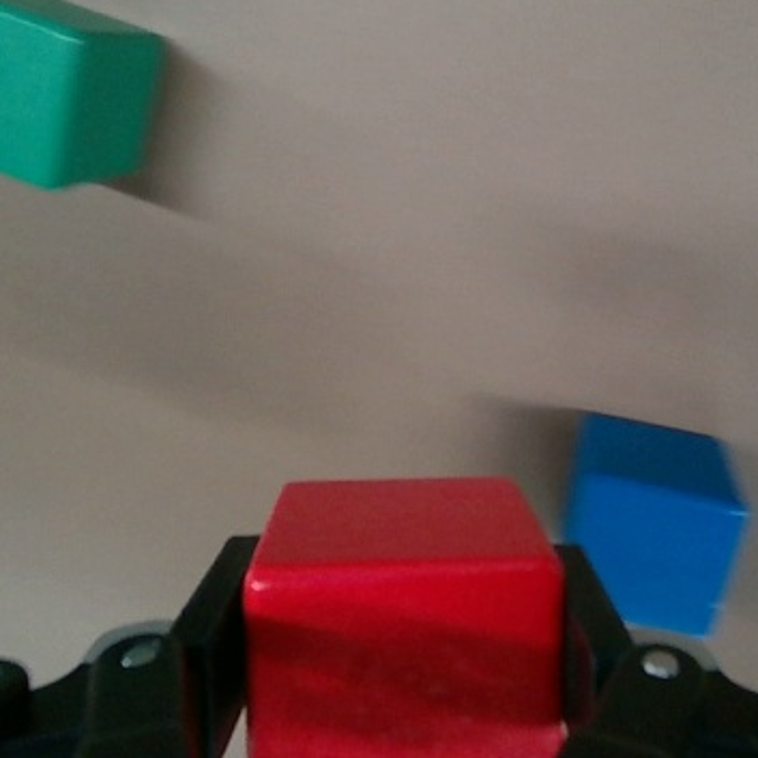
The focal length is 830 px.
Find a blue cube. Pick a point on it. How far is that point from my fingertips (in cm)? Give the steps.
Where the fingertips would meet: pixel (414, 585), depth ≈ 16.4 cm
Blue cube: pixel (653, 518), depth ≈ 24.7 cm
Ahead = object depth − fingertip depth = 24.7 − 16.4 = 8.3 cm
Right of the fingertips ≈ 6.6 cm
Down from the fingertips ≈ 1.0 cm
Total distance = √(ahead² + right² + down²) = √(8.3² + 6.6² + 1.0²) = 10.7 cm
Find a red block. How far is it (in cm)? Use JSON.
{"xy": [402, 634], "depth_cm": 13.2}
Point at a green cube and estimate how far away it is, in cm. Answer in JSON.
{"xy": [35, 84], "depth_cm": 23.7}
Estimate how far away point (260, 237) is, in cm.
29.2
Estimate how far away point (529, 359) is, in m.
0.29
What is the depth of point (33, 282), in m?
0.31
